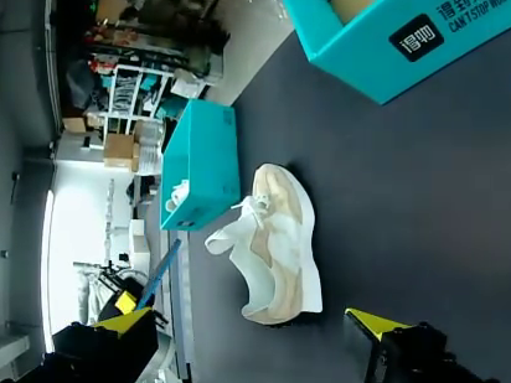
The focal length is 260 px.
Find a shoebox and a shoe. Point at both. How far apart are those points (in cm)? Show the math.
Shoebox: pixel (352, 6), depth ≈ 32.5 cm
Shoe: pixel (271, 241), depth ≈ 38.9 cm
Gap across the image ≈ 44.1 cm
Depth gap = 38.9 − 32.5 = 6.4 cm
Straight-line distance = √(gap across the image² + depth gap²) = √(44.1² + 6.4²) = 44.6 cm
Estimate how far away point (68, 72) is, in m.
2.31
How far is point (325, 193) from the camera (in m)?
0.41
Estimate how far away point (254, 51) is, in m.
2.39
